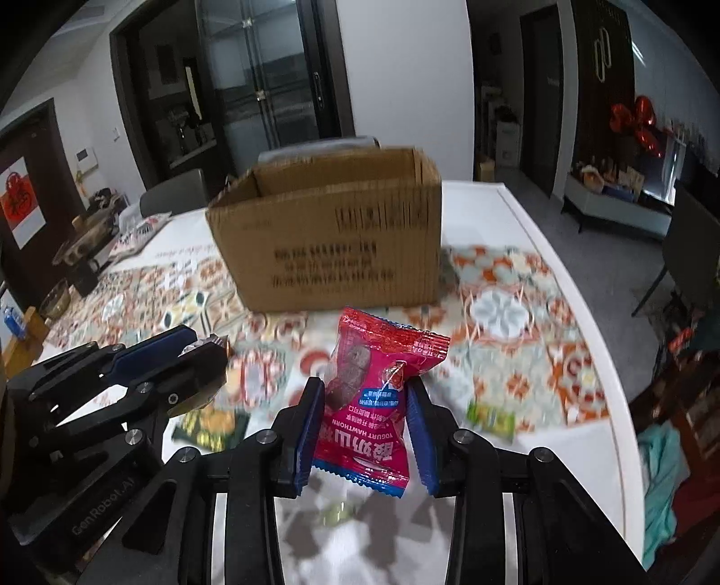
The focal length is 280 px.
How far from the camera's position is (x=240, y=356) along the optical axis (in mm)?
305

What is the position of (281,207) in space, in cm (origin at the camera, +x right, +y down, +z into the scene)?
(-7.6, -9.3, 23.2)

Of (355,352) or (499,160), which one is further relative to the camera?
(499,160)

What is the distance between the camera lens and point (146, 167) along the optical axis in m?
1.336

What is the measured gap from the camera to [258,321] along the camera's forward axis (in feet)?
1.127

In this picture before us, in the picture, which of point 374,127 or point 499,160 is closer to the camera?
point 374,127

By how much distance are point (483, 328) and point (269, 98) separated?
161.6 centimetres

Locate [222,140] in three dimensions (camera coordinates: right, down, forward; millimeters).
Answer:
(-879, -1052, 1324)

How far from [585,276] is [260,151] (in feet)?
7.153

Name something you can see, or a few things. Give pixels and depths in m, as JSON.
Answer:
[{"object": "pale green candy", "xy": [338, 513], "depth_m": 0.178}, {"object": "pink hawthorn snack bag", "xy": [376, 396], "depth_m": 0.105}, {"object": "yellow-green candy", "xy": [491, 419], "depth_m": 0.205}, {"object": "green packet", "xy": [212, 423], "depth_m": 0.232}]

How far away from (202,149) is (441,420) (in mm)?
2902

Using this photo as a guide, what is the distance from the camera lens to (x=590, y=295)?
48.81 inches

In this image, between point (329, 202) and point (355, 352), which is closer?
point (355, 352)

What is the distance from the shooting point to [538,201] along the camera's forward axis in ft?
6.955

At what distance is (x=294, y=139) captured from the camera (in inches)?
52.85

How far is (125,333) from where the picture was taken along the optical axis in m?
0.363

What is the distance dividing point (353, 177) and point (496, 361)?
0.954ft

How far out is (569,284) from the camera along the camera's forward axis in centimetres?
32.0
